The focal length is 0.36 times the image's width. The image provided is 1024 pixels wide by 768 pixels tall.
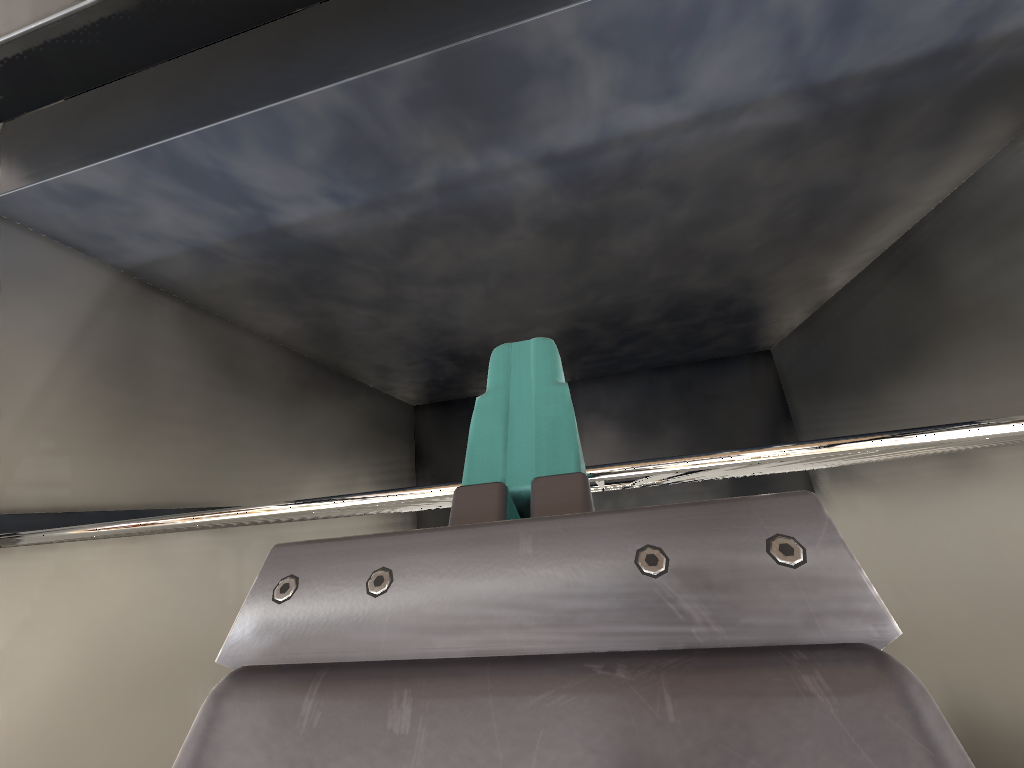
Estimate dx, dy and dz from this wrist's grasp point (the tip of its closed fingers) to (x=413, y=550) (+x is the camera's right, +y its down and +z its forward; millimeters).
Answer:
(-24, 28, -64)

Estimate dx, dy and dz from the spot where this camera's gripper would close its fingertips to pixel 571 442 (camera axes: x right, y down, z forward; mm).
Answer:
(5, 12, -46)

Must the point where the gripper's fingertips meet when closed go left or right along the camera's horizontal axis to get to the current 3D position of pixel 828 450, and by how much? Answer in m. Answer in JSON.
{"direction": "right", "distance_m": 0.088}

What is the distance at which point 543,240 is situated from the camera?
30.5 cm

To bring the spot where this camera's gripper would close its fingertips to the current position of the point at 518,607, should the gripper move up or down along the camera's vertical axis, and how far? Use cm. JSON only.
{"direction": "down", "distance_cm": 3.2}

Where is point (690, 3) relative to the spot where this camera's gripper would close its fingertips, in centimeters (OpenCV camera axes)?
(6.7, -15.9, 3.3)

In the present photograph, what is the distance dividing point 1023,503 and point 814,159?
289 mm

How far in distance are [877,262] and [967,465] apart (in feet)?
0.64

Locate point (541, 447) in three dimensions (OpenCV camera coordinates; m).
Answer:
(0.006, 0.014, 0.085)

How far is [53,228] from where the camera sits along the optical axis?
0.806 ft

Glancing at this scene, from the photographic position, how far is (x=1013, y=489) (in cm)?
28.8

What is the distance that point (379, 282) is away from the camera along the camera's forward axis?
33.7cm

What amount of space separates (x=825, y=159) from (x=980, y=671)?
44.9 centimetres

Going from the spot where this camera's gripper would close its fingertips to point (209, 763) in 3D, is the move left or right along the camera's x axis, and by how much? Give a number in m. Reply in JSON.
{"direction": "left", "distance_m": 0.047}

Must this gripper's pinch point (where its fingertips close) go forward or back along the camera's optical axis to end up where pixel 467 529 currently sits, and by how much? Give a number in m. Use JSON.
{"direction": "back", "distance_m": 0.063}

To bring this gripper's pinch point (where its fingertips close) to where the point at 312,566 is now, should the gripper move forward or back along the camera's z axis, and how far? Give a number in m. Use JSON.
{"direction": "back", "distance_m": 0.061}

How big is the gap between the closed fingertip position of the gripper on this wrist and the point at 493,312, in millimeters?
290

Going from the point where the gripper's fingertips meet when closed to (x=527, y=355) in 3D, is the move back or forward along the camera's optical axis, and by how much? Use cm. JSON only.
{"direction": "back", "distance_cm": 1.9}

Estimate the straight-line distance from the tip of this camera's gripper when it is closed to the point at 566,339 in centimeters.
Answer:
37.8

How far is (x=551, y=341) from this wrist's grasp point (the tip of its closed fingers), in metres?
0.02
